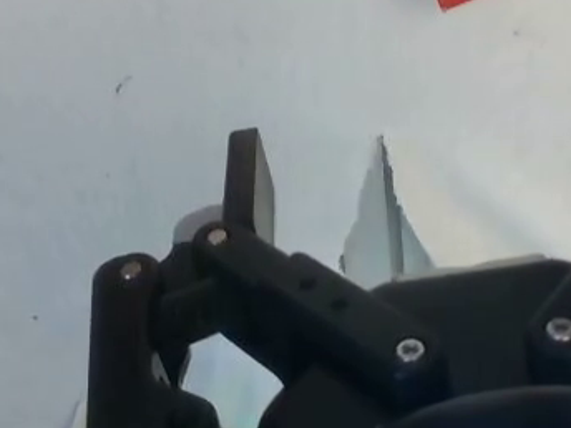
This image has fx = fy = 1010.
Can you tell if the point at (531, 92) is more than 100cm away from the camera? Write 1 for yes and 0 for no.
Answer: 0
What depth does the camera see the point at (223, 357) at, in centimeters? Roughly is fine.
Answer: 75cm
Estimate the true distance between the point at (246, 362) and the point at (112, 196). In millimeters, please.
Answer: 177mm
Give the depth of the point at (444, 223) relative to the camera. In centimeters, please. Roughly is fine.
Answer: 65cm
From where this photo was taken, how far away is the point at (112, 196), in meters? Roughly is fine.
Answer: 0.65m
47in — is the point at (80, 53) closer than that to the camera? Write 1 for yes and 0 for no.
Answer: 1
